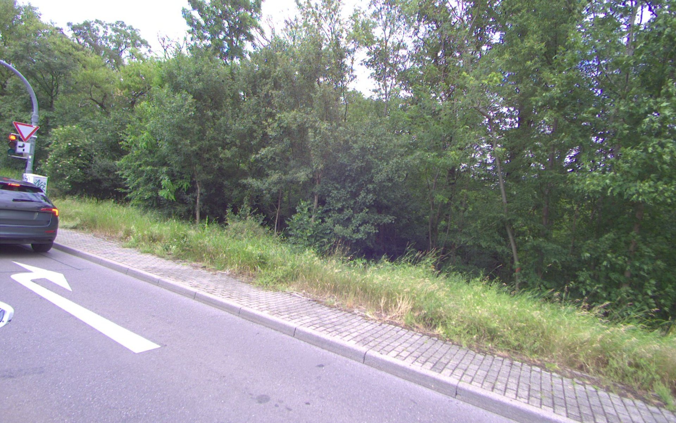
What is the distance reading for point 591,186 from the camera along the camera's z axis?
7954mm

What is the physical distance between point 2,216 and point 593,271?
14552 mm

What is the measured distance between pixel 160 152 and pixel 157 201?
8.13 ft

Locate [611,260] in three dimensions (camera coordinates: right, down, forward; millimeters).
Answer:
(7004, 983, 8967)

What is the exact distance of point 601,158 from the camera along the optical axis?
27.0ft

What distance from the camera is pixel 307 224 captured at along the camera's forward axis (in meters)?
11.9

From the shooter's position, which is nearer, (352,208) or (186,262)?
(186,262)

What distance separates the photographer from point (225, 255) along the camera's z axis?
7539 millimetres

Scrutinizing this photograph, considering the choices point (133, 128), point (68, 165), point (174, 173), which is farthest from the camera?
point (133, 128)

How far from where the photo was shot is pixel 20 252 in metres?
7.12

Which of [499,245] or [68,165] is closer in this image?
[499,245]

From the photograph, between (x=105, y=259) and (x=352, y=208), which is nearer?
(x=105, y=259)

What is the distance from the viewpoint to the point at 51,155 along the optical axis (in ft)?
59.9

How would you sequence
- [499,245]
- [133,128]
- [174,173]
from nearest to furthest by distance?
1. [499,245]
2. [174,173]
3. [133,128]

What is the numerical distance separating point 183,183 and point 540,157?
1413 cm

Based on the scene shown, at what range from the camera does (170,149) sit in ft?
46.2

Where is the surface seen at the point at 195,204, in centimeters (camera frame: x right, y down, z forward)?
(-672, -71, 1626)

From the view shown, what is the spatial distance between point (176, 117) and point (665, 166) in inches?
555

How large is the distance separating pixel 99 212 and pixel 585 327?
14649 millimetres

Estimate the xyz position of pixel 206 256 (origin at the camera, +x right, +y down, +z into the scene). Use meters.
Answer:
(-2.95, 0.76, 7.73)

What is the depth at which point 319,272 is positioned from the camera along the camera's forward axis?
6.38 m

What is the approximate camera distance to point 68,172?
18.4 m

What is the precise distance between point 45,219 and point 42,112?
60.1 ft
